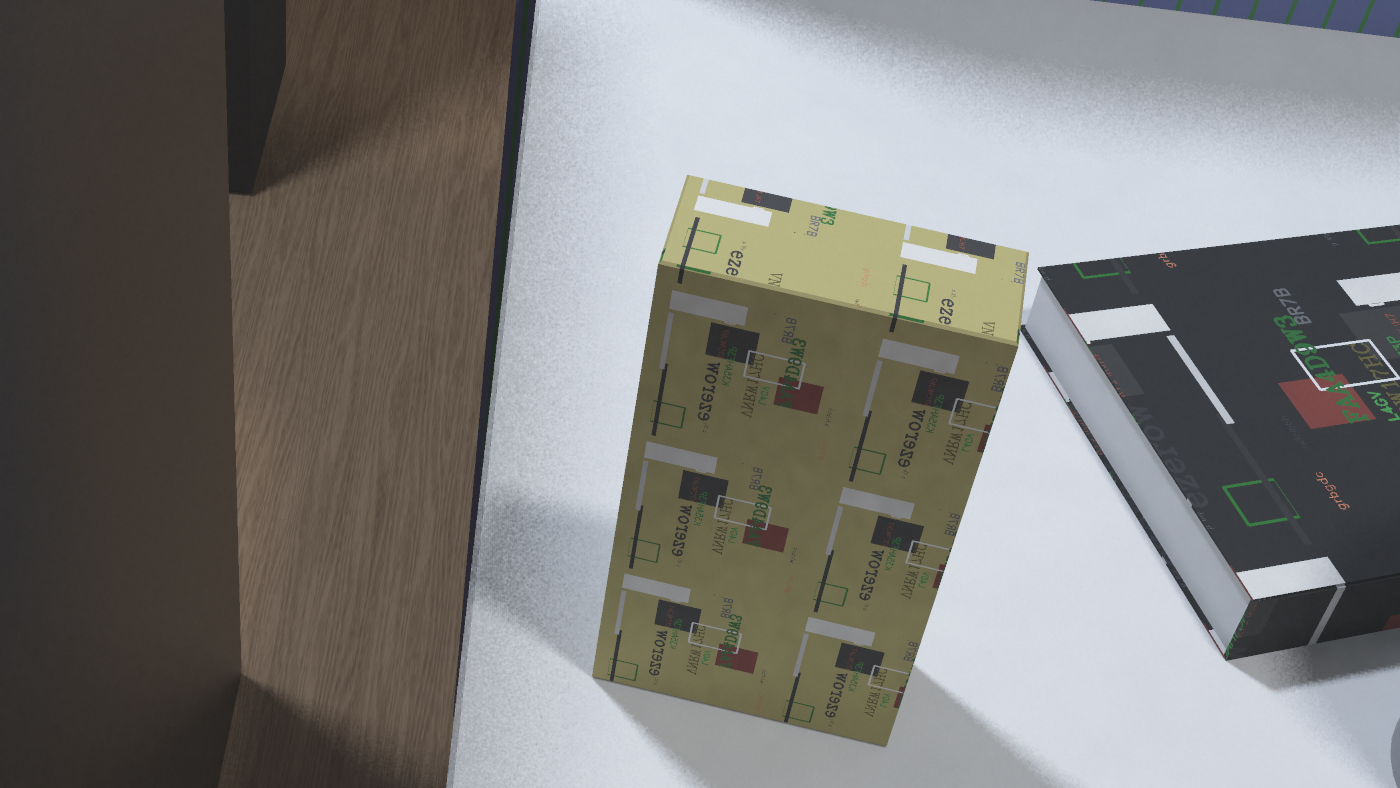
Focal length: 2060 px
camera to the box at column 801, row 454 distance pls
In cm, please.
57.0
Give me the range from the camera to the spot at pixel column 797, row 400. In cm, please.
55.6
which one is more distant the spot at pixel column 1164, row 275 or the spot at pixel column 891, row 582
spot at pixel column 1164, row 275
